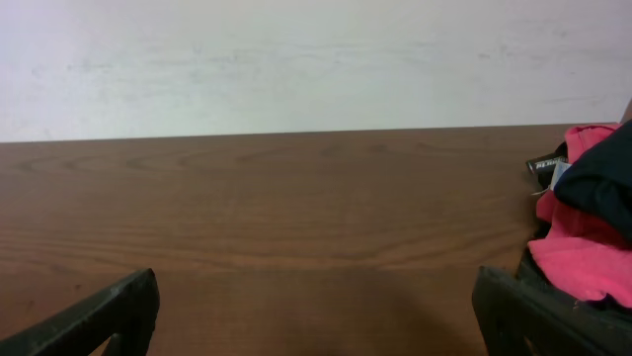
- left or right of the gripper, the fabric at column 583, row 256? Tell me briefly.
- Right, no doubt.
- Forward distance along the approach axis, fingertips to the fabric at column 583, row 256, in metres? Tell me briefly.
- I'd say 0.154 m.
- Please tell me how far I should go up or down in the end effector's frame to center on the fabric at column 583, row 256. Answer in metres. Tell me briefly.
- It's 0.108 m down in the gripper's frame.
